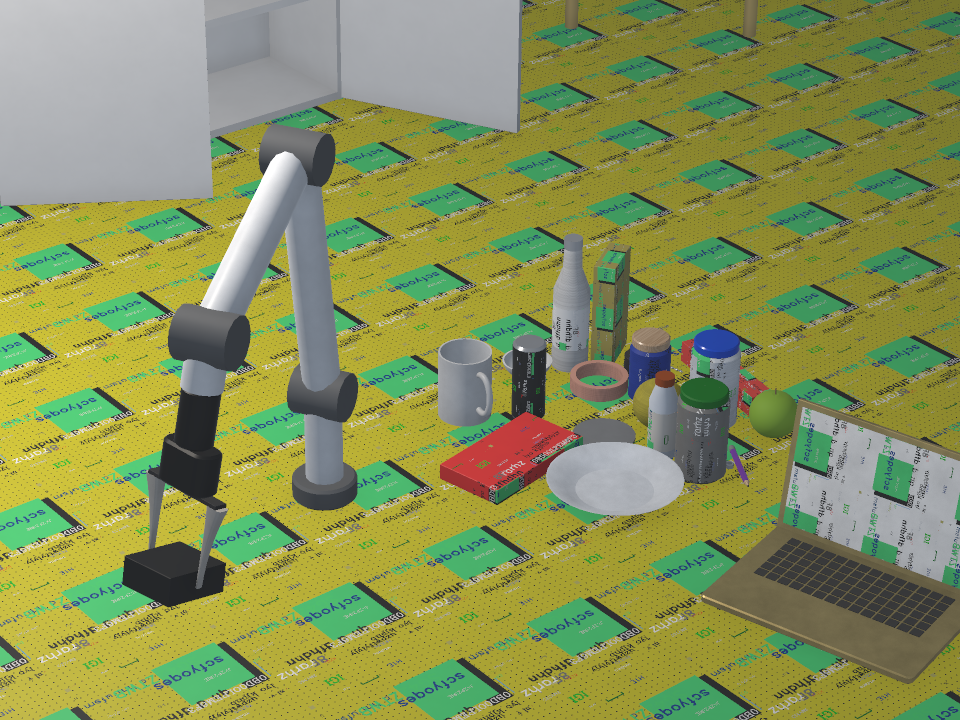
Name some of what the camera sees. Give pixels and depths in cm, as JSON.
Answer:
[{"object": "can", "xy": [529, 376], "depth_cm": 394.5}, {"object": "bottle", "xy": [663, 414], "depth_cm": 385.7}]

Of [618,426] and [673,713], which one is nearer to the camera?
[673,713]

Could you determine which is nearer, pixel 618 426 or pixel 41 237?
pixel 618 426

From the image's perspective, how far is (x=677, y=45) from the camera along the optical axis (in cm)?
533.8

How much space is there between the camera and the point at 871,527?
3629 millimetres

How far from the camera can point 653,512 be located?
3770 mm

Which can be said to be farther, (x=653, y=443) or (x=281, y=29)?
(x=281, y=29)

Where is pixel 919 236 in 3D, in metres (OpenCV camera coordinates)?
(0.794, -0.223, 4.573)

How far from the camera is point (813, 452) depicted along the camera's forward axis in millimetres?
3654

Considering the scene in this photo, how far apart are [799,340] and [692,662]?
36.84 inches

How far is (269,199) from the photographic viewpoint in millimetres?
3370

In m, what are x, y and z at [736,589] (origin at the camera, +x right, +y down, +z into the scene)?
(0.363, 0.324, 3.578)

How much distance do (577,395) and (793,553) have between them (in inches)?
21.65

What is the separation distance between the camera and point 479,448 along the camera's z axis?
387.2 cm

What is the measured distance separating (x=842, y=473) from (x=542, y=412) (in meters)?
0.559

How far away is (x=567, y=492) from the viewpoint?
3798mm

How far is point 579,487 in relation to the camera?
3.821 m

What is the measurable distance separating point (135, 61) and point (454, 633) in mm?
1489
